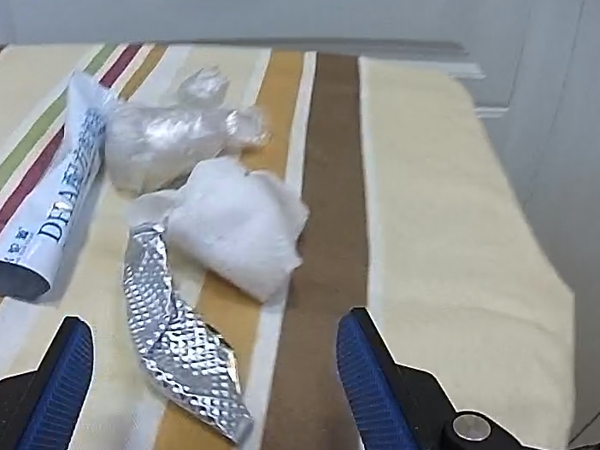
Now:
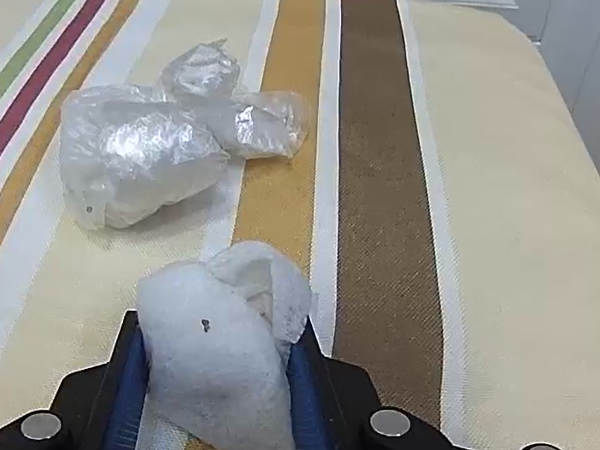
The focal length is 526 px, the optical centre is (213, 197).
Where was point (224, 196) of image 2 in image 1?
hidden
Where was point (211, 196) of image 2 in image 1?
hidden
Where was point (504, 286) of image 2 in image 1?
[417, 232]
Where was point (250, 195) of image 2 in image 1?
hidden
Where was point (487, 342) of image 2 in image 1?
[402, 263]
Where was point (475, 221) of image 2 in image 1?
[398, 195]
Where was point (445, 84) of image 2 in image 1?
[387, 114]
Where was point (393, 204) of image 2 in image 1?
[339, 184]
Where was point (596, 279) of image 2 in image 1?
[491, 232]
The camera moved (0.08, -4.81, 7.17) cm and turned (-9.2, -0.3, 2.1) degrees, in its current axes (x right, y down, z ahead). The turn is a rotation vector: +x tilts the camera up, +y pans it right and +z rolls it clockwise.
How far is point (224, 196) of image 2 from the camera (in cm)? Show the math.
In image 1: hidden, so can't triangulate
Depth ≈ 17.0 cm
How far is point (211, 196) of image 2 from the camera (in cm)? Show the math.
In image 1: hidden, so can't triangulate
Depth ≈ 17.1 cm
